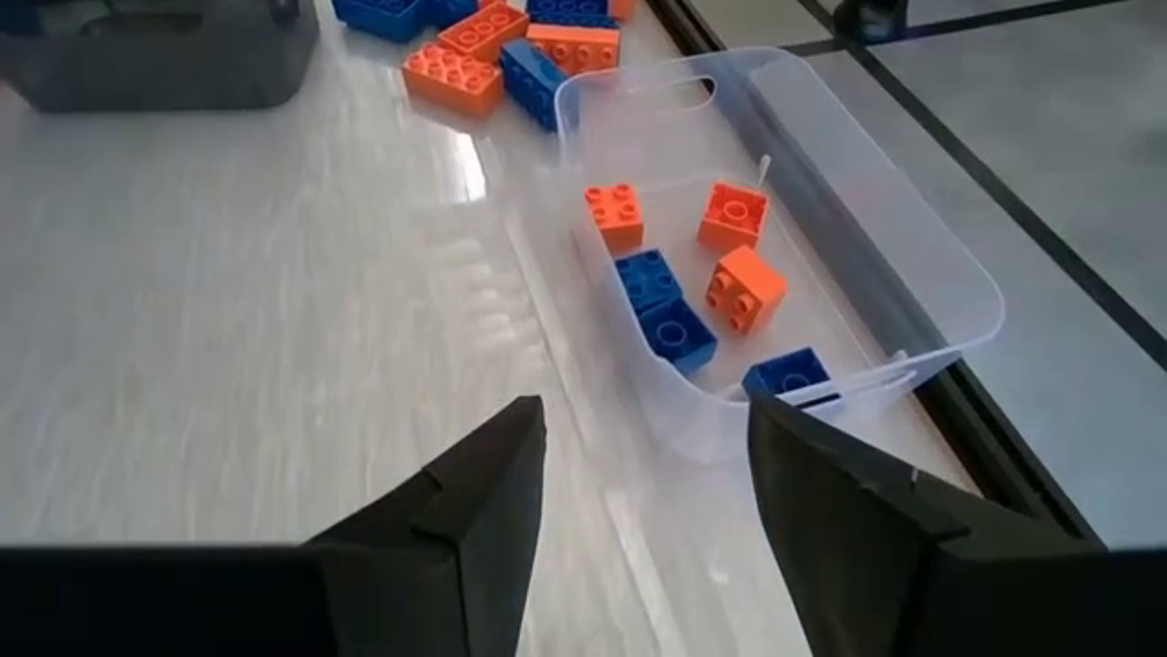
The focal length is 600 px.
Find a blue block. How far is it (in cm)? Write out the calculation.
Pixel: (682, 340)
Edge pixels: (653, 307), (703, 365)
Apparent span = sqrt((703 - 653)^2 + (365 - 307)^2) = 77 px
Actual span: about 3.7 cm
Depth = focal length * actual span / apparent span = 600 * 3.7 / 77 = 28.8 cm
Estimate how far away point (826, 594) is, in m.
0.08
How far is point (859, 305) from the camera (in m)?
0.32
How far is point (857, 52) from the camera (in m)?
2.03
